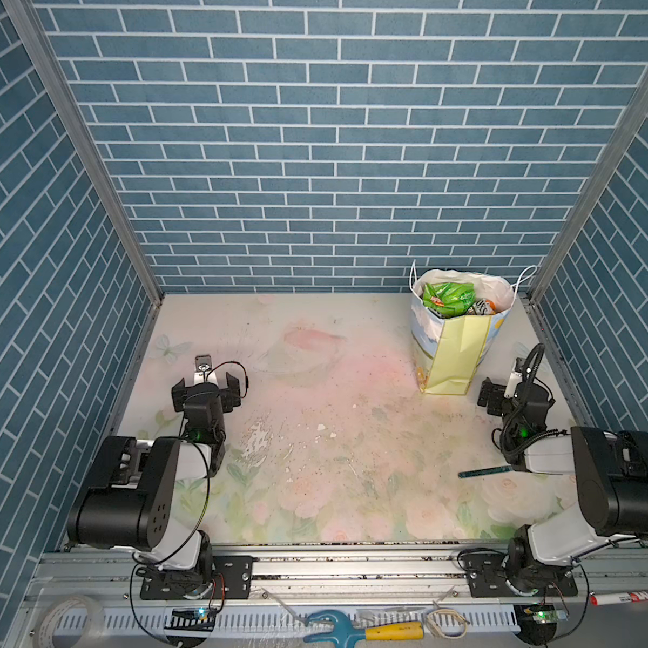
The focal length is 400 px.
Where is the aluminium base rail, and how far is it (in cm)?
(404, 580), 76.3 cm
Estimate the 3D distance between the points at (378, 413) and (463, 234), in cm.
55.4
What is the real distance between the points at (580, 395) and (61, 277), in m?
1.30
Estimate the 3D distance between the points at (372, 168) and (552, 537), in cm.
83.0
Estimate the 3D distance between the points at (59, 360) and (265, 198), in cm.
60.5
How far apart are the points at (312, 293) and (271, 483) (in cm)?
60.3
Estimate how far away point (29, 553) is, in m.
0.74
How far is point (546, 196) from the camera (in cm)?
102.8
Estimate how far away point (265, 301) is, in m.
1.24
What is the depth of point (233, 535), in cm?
80.6
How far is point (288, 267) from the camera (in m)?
1.21
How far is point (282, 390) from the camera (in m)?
1.03
